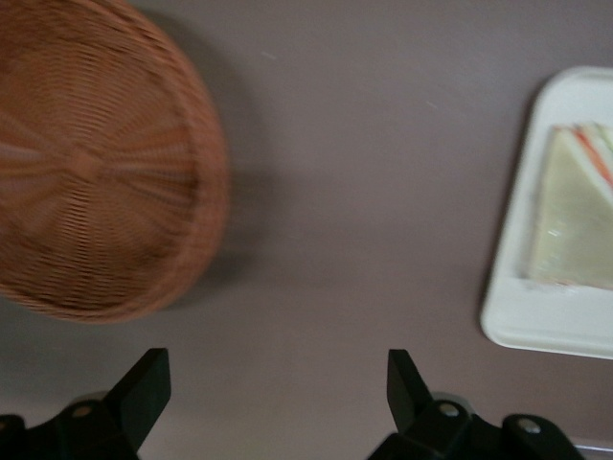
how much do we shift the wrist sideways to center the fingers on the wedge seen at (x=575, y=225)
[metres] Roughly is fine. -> From here, 0.26 m right.
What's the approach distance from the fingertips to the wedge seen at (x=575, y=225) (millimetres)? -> Looks like 186 mm.
